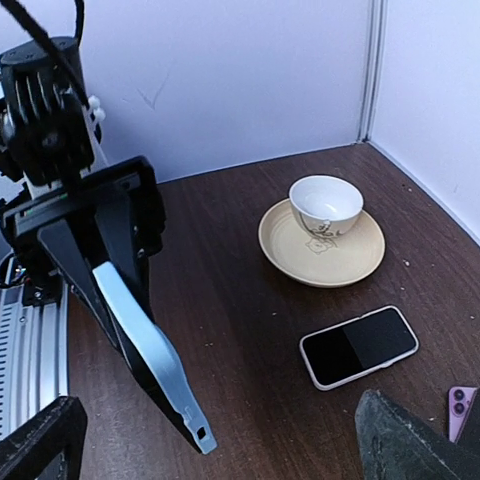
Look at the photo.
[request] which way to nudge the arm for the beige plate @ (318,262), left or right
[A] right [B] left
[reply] [A] right
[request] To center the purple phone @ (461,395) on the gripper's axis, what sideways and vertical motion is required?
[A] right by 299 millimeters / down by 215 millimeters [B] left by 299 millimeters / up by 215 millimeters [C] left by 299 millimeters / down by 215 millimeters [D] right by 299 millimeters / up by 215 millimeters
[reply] [A] right by 299 millimeters / down by 215 millimeters
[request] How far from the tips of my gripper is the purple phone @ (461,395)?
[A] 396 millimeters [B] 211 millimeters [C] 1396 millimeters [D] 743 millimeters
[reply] [A] 396 millimeters
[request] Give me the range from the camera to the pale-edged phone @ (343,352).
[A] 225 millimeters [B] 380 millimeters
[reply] [B] 380 millimeters
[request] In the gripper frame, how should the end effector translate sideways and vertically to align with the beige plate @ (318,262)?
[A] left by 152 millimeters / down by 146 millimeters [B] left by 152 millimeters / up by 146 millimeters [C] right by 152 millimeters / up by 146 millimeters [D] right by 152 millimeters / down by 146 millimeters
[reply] [D] right by 152 millimeters / down by 146 millimeters
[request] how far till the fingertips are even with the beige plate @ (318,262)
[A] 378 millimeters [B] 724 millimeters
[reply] [A] 378 millimeters
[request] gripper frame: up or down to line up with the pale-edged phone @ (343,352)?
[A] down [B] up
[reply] [A] down
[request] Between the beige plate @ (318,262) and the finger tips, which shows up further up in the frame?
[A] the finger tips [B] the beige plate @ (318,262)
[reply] [B] the beige plate @ (318,262)
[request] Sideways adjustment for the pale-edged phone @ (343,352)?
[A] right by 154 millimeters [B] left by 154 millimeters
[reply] [A] right by 154 millimeters
